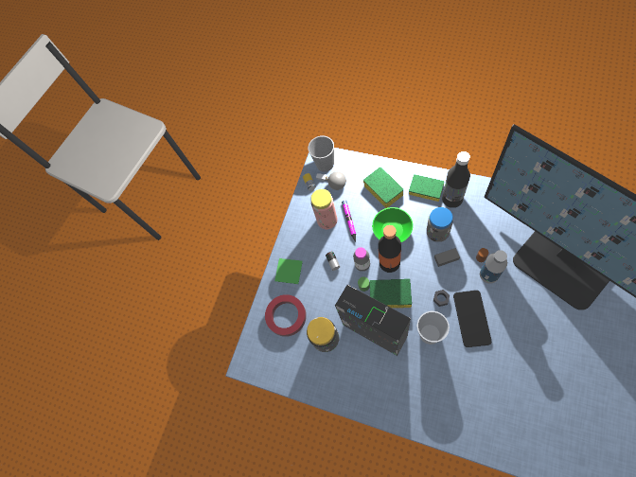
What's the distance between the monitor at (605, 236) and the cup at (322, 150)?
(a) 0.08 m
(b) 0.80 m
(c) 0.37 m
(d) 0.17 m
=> (b) 0.80 m
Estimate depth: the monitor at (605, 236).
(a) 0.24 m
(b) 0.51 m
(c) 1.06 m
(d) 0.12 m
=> (c) 1.06 m
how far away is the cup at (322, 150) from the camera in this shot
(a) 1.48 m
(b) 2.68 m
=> (a) 1.48 m
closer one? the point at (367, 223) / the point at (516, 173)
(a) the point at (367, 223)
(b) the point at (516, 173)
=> (b) the point at (516, 173)
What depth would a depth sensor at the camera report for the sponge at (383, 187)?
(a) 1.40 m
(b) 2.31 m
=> (a) 1.40 m
